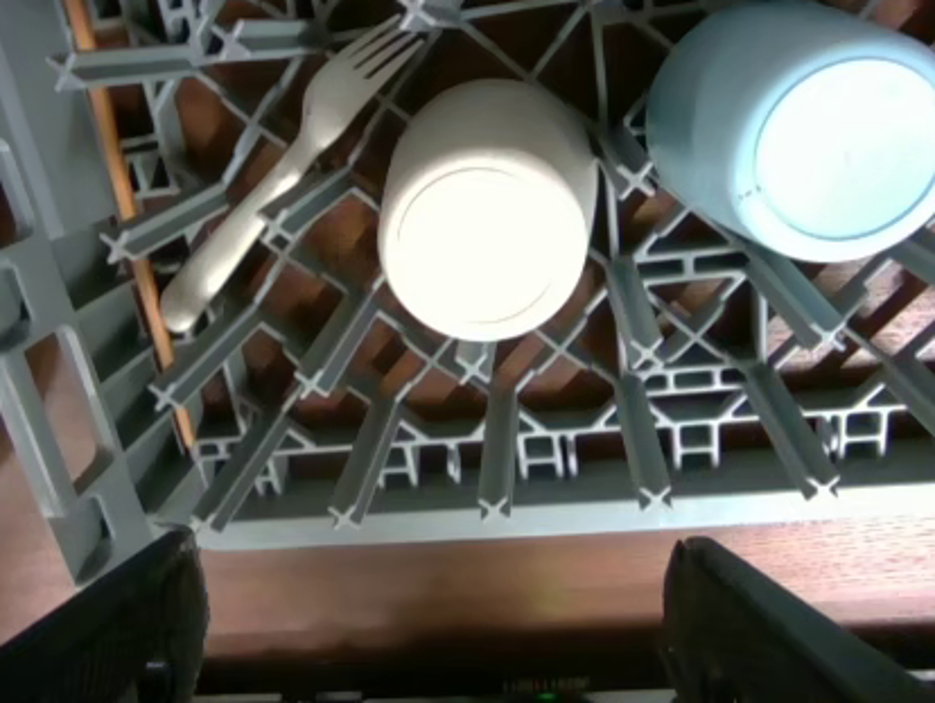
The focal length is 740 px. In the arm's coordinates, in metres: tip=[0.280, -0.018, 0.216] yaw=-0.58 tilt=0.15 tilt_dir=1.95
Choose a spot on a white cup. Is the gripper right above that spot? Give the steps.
White cup: at (491, 193)
Where the gripper would land: (489, 289)
Gap right in the image ≈ 0.000 m
Gap up in the image ≈ 0.027 m
Image right, in the arm's axes = (cos(yaw), sin(yaw)) = (cos(-0.58), sin(-0.58)) = (0.836, -0.548)
Image up, in the arm's axes = (-sin(yaw), cos(yaw)) = (0.548, 0.836)
Move = gap right × image right + gap up × image up = 0.000 × (0.836, -0.548) + 0.027 × (0.548, 0.836) = (0.015, 0.023) m
Goal = tip + move = (0.280, -0.018) + (0.015, 0.023) = (0.295, 0.005) m
Length of the move = √(0.015² + 0.023²) = 0.027 m
Lined up (within 0.02 m)? 0.027 ≥ 0.02, so no
